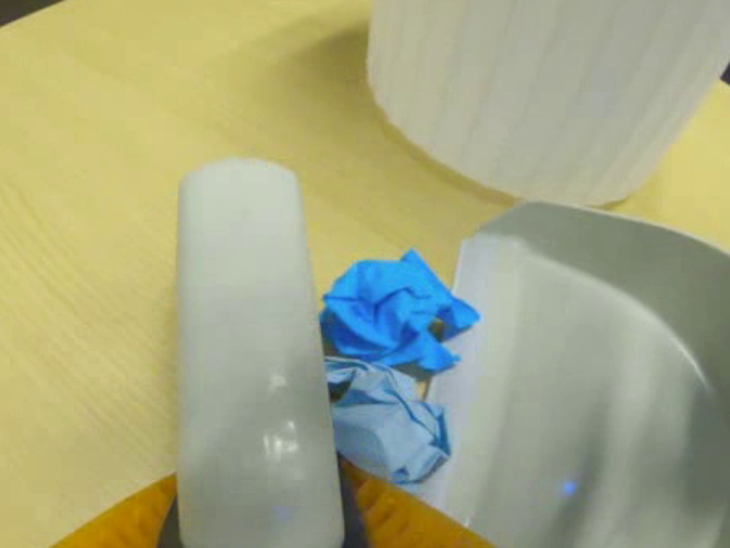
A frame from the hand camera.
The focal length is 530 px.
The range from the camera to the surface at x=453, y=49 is 22 centimetres.
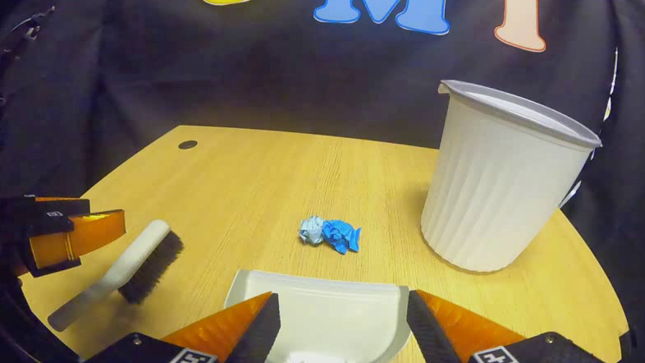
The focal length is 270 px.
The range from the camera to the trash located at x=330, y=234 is 36 centimetres.
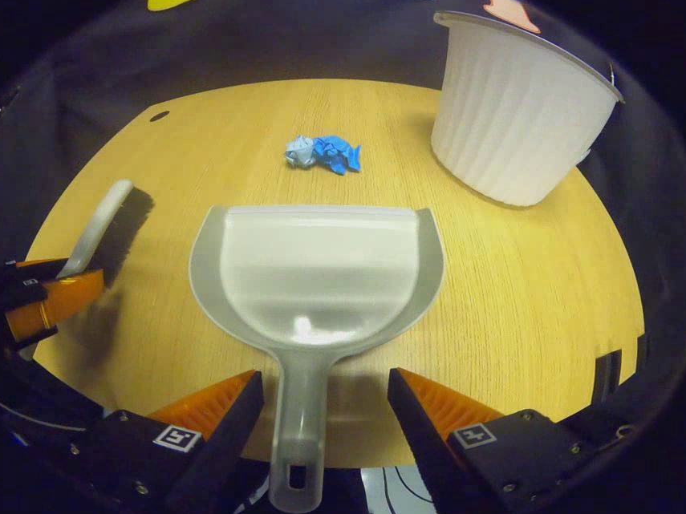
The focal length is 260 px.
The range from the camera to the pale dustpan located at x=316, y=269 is 21 centimetres.
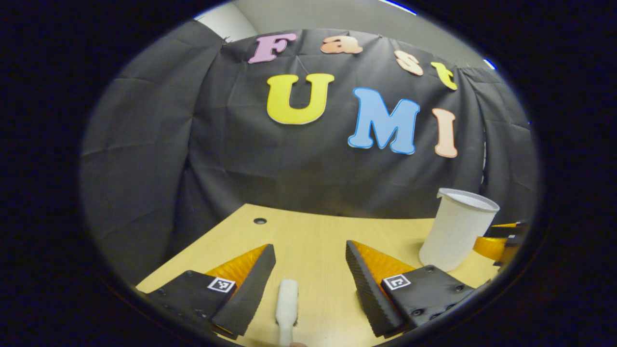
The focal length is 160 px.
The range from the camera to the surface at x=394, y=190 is 58 centimetres.
